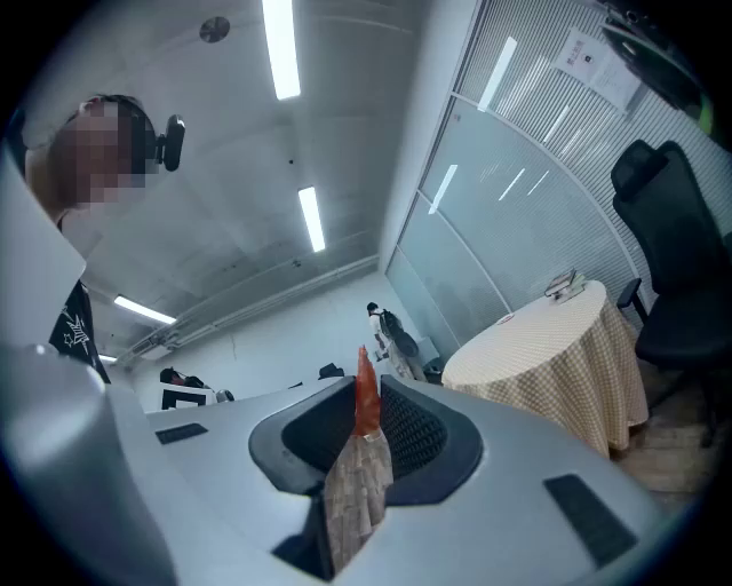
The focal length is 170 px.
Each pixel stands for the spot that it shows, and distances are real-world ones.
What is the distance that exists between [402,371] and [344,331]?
1410 mm

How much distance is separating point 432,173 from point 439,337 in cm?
238.3

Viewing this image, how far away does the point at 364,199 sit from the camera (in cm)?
316.8

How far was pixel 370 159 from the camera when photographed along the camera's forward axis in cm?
235.1

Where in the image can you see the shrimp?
[364, 394]

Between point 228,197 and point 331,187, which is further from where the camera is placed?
point 331,187

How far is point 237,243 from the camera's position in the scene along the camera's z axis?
2.737m

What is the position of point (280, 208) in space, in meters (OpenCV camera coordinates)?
(-1.473, -1.442, 2.630)

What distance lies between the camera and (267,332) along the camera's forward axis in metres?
3.384

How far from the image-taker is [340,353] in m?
3.306

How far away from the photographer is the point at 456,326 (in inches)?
88.41

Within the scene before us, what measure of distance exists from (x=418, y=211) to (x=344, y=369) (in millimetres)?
2967

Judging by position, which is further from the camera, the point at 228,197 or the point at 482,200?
the point at 228,197

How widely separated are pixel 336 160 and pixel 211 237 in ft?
8.229

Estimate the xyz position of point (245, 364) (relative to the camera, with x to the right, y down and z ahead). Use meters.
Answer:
(-2.564, 1.514, 3.078)

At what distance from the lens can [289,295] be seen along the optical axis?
3313 millimetres

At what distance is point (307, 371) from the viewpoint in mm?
3129

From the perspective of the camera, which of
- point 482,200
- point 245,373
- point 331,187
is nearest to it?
point 482,200
